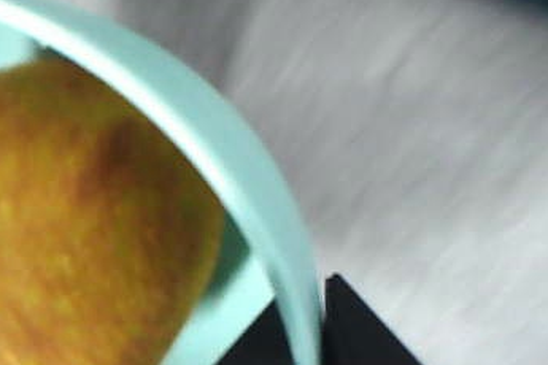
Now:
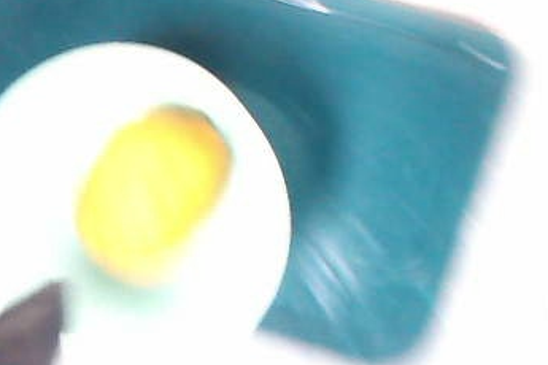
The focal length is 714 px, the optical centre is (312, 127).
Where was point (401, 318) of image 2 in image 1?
out of view
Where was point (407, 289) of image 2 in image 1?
out of view
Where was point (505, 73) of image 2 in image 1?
out of view
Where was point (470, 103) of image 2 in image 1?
out of view
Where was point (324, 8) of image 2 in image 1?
out of view
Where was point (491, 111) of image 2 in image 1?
out of view
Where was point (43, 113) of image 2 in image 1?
out of view
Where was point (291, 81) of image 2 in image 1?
out of view
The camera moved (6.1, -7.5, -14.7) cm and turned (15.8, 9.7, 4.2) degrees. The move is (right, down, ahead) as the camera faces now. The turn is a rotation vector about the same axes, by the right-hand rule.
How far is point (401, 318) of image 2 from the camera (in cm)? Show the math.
In image 1: out of view, so can't triangulate
Estimated depth ≈ 31.4 cm
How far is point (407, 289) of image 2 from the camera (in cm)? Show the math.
In image 1: out of view, so can't triangulate
Estimated depth ≈ 31.3 cm
